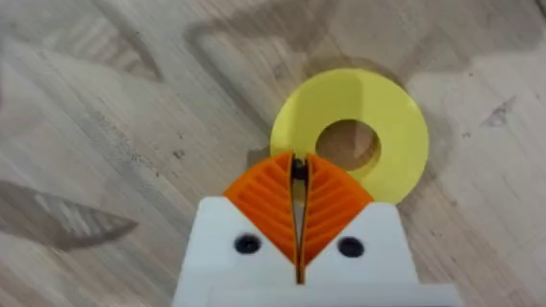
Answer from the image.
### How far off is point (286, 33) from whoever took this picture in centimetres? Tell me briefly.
Point (286, 33) sits about 20.2 cm away.

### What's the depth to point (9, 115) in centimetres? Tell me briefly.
Close to 23.3 cm.

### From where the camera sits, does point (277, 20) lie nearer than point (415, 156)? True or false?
false

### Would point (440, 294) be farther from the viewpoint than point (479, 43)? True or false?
false

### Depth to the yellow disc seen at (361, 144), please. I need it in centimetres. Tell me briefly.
That's 21.3 cm.

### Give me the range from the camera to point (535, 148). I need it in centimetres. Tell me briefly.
It's about 20.8 cm away.

